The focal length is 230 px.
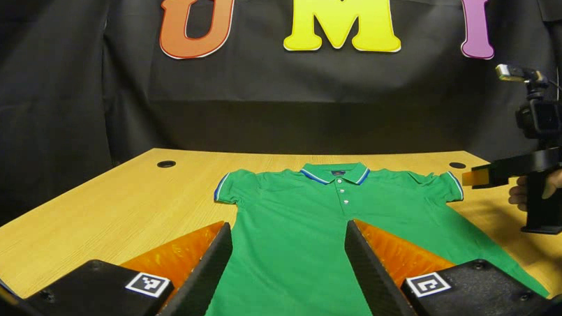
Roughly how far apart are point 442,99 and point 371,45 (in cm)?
28.4

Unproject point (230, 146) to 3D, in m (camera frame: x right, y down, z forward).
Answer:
(-0.151, -0.035, 0.658)

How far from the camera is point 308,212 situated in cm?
37.0

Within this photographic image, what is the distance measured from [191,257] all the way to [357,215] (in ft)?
1.000

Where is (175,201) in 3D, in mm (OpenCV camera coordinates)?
(-200, 101, 388)

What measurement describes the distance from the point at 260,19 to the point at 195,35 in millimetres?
213

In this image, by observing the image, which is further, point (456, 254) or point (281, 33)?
point (281, 33)

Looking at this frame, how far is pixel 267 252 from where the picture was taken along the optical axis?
0.924ft

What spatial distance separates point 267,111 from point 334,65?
0.771ft

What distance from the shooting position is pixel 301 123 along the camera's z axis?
603mm

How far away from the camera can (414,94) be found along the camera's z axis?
0.526 m

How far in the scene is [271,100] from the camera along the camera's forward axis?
58.6 centimetres

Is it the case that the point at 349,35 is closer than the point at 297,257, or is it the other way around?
the point at 297,257

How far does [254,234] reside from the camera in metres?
0.318

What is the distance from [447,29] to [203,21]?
2.489 ft

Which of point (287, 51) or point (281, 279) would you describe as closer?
point (281, 279)

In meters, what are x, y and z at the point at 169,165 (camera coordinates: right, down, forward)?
(-0.294, 0.032, 0.543)

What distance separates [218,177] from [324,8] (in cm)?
58.1

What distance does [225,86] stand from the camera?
590mm

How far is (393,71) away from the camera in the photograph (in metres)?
0.509

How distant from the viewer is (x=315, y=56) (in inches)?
21.03
